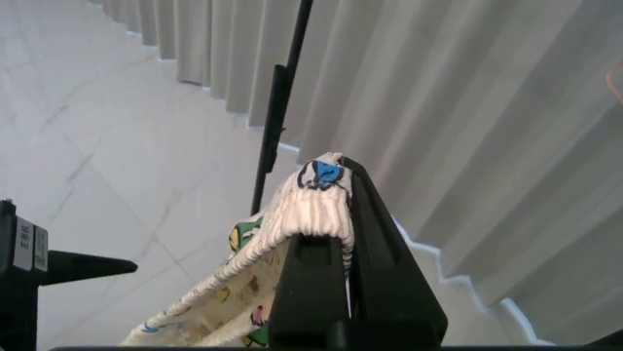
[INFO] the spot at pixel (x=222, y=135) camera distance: 1.61 metres.
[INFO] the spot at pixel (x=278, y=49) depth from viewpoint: 1.45 metres.
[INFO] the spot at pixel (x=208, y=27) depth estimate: 1.64 metres.
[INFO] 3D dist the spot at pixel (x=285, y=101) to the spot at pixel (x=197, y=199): 0.75 metres.
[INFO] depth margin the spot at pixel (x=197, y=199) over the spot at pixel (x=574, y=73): 0.46 metres.
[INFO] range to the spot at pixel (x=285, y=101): 0.70 metres.
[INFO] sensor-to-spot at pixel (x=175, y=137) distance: 1.51 metres.
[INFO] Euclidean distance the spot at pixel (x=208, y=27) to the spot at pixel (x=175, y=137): 0.62 metres.
